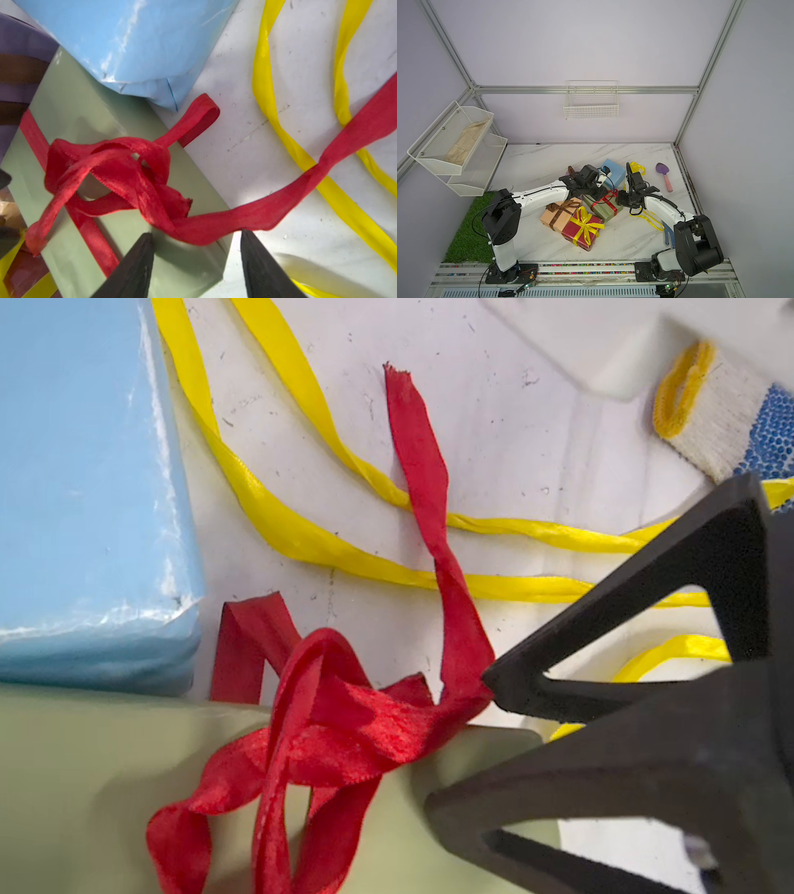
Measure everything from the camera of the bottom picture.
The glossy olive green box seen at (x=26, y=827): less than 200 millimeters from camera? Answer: Yes.
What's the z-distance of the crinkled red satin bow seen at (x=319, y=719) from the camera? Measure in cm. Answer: Roughly 13.2 centimeters.
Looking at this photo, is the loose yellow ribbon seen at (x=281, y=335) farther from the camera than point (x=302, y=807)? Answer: Yes.
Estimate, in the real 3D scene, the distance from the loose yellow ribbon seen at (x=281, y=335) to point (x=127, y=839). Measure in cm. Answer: Roughly 20.7 centimeters.
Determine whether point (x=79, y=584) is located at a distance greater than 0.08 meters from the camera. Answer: Yes.
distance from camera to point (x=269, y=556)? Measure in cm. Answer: Roughly 22.0 centimeters.
